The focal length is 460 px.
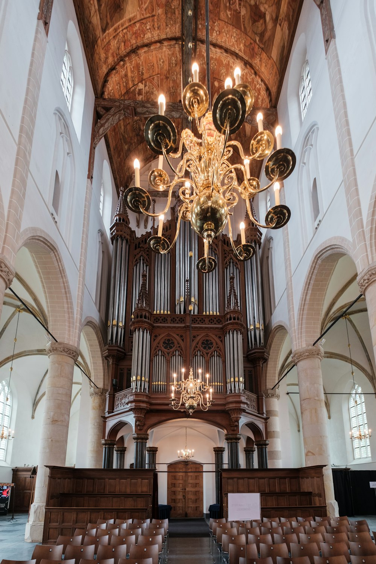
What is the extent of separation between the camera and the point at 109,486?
12.6m

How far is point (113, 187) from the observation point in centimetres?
2245

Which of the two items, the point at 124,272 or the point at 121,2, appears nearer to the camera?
the point at 121,2

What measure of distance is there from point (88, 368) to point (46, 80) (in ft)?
44.2

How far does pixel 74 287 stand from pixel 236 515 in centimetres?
818

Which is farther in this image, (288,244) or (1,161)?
(288,244)

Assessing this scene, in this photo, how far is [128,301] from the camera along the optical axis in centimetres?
1948

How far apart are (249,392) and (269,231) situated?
6.84 m

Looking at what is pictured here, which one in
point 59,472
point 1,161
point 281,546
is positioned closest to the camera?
point 281,546

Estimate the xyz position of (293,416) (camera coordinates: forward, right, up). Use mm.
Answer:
(27672, 6321, -8028)

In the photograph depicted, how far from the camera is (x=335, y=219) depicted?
37.6 ft

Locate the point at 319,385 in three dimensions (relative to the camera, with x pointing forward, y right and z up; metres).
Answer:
(13.53, 3.84, -3.01)

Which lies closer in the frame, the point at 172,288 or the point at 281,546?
the point at 281,546

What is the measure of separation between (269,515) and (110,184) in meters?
15.6

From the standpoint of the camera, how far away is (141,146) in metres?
24.0

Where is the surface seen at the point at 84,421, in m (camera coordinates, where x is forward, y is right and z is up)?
(20.75, -4.62, -6.26)

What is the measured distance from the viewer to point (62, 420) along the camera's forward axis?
1321 centimetres

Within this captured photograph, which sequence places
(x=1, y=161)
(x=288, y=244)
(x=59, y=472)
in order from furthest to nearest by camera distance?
(x=288, y=244) > (x=59, y=472) > (x=1, y=161)

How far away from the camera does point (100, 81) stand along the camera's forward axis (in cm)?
1823

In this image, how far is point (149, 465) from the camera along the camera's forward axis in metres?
19.0

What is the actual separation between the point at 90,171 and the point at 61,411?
28.1ft

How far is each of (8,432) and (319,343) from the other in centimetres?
1548

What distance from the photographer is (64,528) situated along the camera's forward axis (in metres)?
10.5
